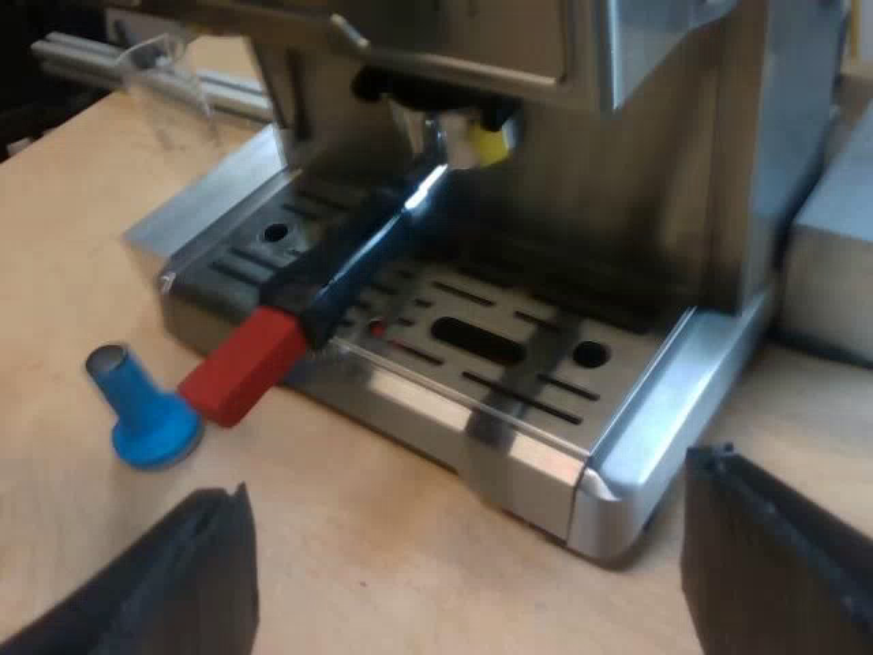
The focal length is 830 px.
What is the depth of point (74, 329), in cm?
57.2
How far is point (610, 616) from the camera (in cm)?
37.0
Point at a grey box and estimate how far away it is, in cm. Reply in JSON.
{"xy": [832, 259], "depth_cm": 41.0}
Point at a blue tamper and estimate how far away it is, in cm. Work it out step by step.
Position in the image: (142, 411)
Opposite edges: (86, 363), (182, 459)
Size in pixels = √((182 − 86)² + (459 − 363)²) = 136 px
Actual size ≈ 7.4 cm
Distance = focal length × actual size / size in pixels = 830 × 7.4 / 136 = 45.2 cm
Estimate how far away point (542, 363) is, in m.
0.405
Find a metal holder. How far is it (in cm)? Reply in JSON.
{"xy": [439, 150], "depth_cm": 35.6}
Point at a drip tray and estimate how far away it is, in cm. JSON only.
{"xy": [505, 355], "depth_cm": 42.1}
